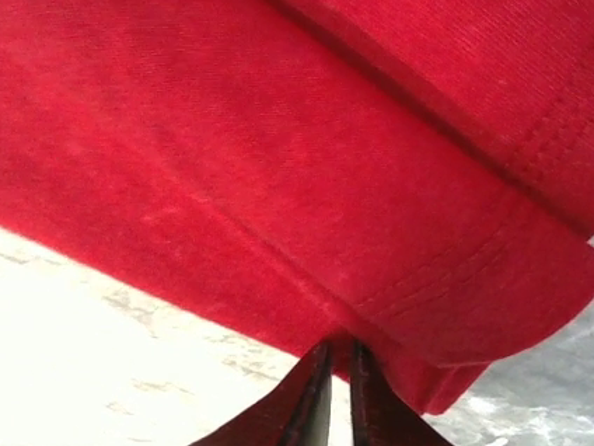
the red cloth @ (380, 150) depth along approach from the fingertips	0.6 cm.
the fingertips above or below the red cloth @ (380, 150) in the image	Below.
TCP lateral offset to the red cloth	Right 0.9 cm.
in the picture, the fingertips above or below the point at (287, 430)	Above.
